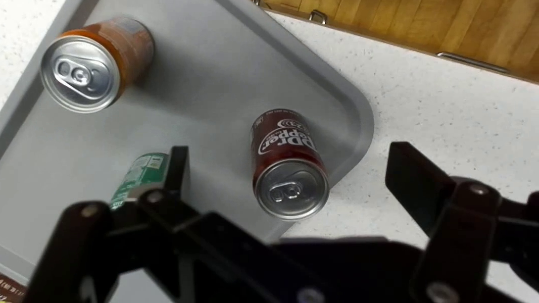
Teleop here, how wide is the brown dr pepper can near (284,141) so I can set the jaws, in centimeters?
Around 5.2 cm across.
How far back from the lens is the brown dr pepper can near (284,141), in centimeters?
The camera is 28.5 cm from the brown dr pepper can near (284,141).
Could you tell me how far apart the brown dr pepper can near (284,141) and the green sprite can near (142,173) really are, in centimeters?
roughly 13.5 cm
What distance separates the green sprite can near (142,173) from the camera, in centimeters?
33.6 cm, roughly.
